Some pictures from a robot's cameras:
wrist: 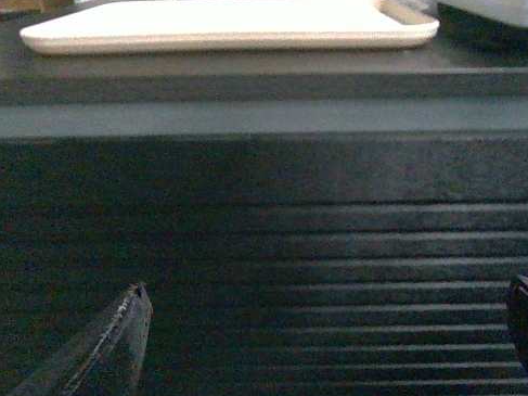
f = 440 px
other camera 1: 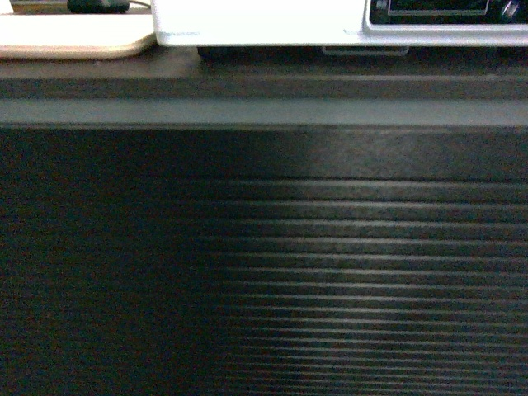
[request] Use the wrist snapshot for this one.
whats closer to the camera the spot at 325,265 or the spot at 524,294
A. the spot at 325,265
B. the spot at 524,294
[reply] B
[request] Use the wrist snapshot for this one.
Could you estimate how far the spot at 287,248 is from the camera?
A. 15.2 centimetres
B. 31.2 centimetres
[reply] B
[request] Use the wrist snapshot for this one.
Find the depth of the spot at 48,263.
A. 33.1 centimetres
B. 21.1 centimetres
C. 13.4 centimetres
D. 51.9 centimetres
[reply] A
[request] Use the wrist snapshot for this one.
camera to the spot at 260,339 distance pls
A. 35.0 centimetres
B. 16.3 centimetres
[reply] A
